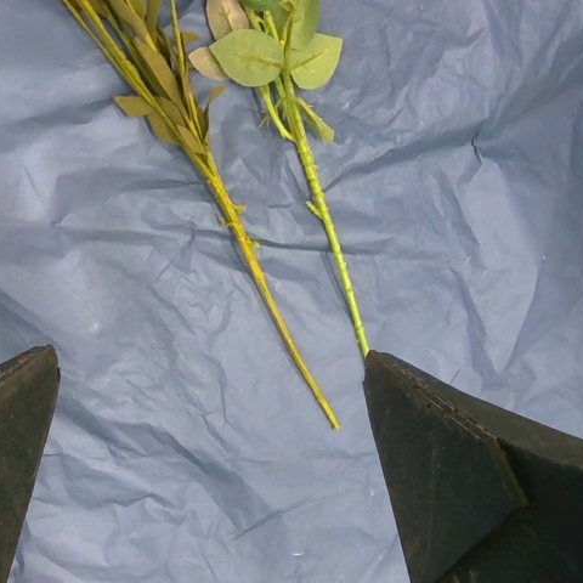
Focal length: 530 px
- sideways offset the blue paper seen at (16, 231) vs gripper
Report lengths in inches. No need to be exact. Use a full sentence.
- Relative to the jaws, the side-to-side position of the blue paper seen at (16, 231) is 4 inches left.
- Tell me whether the jaws would still fall short of the blue paper seen at (16, 231) once pushed 2.3 inches along their axis.
- Yep
